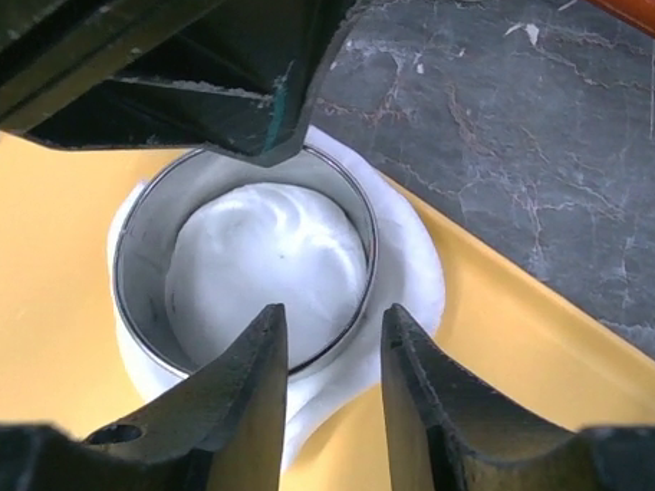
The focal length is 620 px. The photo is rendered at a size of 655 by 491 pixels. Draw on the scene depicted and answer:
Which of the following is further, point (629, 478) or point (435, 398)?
point (435, 398)

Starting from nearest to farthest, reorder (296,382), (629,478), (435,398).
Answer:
(629,478) < (435,398) < (296,382)

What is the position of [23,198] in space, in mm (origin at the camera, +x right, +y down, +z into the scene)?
(-106, -16, 219)

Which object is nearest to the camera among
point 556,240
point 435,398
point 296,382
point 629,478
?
point 629,478

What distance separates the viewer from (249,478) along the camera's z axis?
8.2cm

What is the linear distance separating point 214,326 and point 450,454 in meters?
0.133

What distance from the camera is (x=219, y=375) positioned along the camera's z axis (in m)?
0.098

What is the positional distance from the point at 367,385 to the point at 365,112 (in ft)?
0.308

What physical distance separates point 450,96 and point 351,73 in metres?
0.036

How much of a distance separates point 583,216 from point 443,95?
6.3cm

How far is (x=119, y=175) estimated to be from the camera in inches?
8.57

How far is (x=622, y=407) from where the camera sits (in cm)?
18.9

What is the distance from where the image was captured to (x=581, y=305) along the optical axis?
0.646 feet

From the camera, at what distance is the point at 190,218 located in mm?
194

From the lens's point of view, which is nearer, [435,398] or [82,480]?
[82,480]

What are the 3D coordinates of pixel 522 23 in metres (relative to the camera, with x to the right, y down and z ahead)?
(0.070, -0.080, 0.221)

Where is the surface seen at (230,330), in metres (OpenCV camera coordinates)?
(-0.029, 0.026, 0.187)

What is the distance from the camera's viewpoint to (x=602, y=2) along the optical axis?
19.9 cm

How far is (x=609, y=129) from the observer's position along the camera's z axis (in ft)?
0.687

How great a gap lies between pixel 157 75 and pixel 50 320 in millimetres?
126

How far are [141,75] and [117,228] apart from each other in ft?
0.304

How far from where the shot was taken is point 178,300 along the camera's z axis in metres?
0.190

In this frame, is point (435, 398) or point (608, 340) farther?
point (608, 340)
